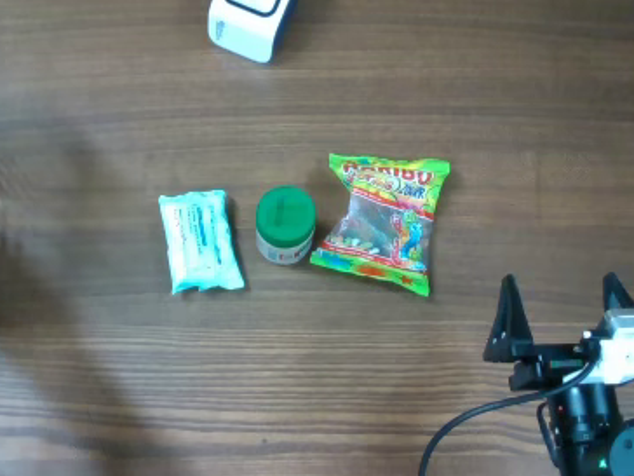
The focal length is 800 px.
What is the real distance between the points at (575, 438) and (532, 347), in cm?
8.3
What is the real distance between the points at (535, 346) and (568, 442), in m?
0.090
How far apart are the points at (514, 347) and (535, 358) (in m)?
0.021
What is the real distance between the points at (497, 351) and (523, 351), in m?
0.029
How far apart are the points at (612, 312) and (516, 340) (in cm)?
13.0
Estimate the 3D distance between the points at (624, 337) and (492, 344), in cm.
11.9
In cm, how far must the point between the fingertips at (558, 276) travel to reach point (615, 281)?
5.0
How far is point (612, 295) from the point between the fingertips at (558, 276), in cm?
5.4
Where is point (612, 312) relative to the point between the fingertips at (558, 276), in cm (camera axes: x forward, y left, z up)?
0.2, -5.1, -3.4
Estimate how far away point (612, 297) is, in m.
0.744
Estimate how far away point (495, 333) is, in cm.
73.4
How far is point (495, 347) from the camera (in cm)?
71.9
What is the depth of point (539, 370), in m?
0.675
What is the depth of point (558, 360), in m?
0.676
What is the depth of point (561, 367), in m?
0.676
